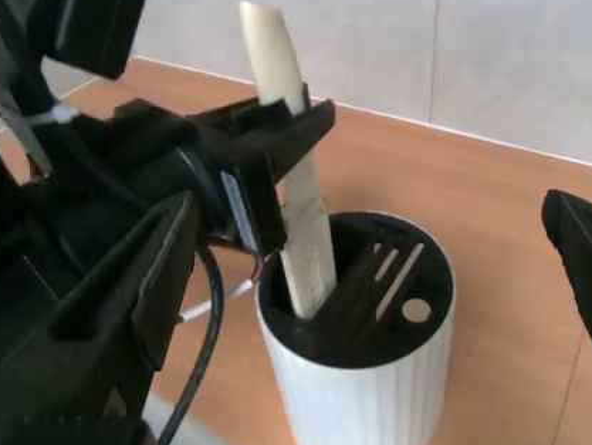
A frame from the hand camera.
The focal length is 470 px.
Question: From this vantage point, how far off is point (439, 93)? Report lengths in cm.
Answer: Point (439, 93) sits about 74.5 cm away.

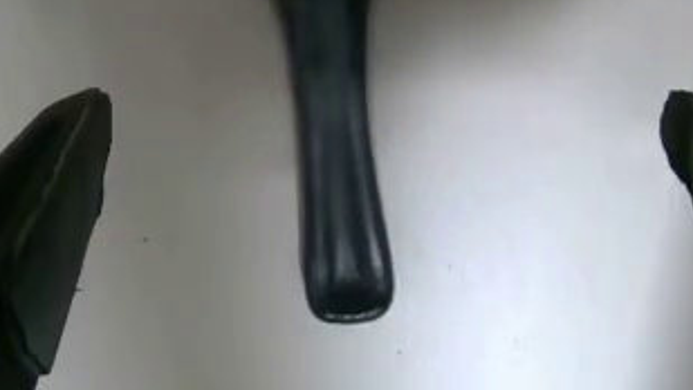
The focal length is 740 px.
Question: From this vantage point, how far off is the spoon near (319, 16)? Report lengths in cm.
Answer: The spoon near (319, 16) sits about 17.2 cm away.

